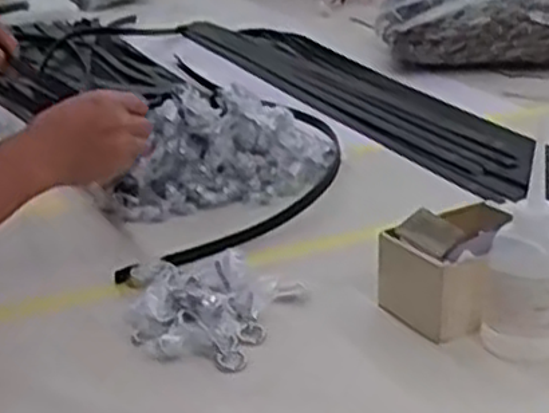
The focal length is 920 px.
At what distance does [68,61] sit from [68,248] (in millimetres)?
470

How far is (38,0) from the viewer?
1.698 meters

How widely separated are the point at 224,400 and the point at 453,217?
26.4 cm

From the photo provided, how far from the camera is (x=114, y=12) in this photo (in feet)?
5.742

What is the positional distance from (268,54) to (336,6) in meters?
0.349

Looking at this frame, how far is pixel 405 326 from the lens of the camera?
700 millimetres

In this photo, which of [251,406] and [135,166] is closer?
[251,406]

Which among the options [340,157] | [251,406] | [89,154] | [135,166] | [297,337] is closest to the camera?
[251,406]

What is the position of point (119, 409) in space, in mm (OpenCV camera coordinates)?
(-107, 141, 633)

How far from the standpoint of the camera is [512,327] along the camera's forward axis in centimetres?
64.4

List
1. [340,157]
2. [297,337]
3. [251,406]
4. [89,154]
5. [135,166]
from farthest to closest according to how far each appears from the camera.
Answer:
[340,157]
[135,166]
[89,154]
[297,337]
[251,406]

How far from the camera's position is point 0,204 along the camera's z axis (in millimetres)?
723

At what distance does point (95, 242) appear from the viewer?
0.942 meters

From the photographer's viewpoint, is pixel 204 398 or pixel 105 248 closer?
pixel 204 398

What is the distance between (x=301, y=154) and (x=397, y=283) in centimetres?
31.3

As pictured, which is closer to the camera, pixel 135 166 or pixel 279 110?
pixel 135 166

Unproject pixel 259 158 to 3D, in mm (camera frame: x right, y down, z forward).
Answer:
(-16, -49, 964)

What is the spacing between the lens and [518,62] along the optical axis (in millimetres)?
1385

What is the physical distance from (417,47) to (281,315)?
727mm

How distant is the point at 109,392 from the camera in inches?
25.59

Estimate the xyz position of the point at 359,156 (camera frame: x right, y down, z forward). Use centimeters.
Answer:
(9.3, -5.5, 100.9)

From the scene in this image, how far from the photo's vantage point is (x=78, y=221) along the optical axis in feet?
2.971

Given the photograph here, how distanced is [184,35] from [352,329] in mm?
1008
